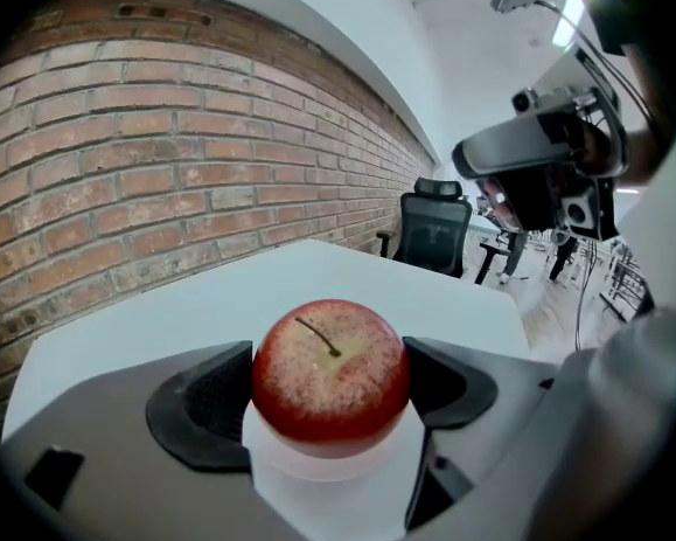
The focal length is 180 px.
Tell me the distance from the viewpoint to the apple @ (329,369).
6.5 cm from the camera.
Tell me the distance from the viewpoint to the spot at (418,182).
111.6 cm from the camera.
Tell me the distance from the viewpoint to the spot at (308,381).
6.2 cm from the camera.
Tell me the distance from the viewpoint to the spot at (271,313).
23.8 cm from the camera.
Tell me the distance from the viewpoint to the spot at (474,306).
25.0 cm from the camera.
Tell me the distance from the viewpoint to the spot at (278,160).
39.0 cm from the camera.
